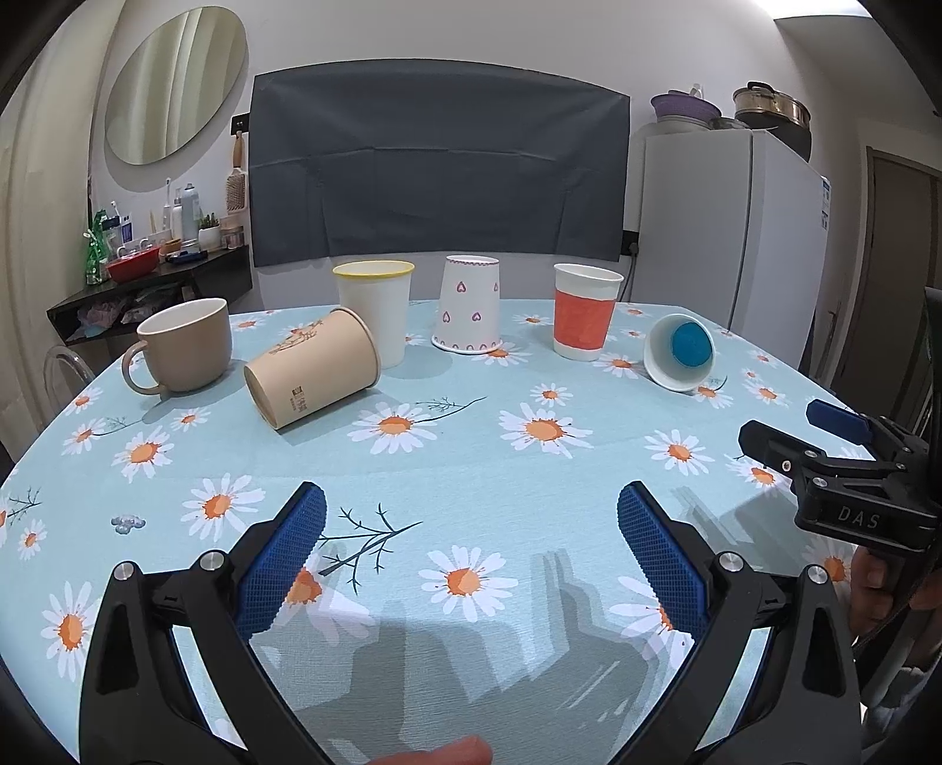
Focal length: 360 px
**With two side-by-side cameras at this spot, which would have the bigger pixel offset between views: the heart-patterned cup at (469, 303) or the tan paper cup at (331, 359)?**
the tan paper cup

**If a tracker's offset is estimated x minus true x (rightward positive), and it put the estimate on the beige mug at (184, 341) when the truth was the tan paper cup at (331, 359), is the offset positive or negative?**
negative

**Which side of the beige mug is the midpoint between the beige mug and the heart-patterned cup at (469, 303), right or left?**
right

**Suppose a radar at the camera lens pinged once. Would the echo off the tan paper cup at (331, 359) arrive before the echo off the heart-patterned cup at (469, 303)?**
yes

